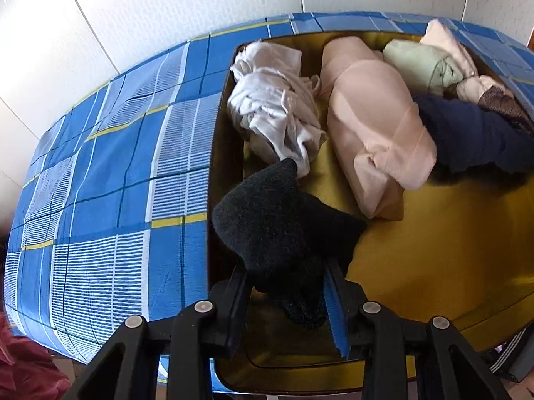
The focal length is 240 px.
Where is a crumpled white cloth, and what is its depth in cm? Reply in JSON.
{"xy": [276, 108], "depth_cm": 14.1}
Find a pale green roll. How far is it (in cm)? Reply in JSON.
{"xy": [423, 71], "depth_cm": 16.1}
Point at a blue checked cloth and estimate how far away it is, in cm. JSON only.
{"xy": [115, 181], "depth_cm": 20.9}
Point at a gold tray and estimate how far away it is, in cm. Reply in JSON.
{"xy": [481, 239], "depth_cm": 14.1}
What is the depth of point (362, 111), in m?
0.12
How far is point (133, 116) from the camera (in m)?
0.26
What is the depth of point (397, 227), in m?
0.16
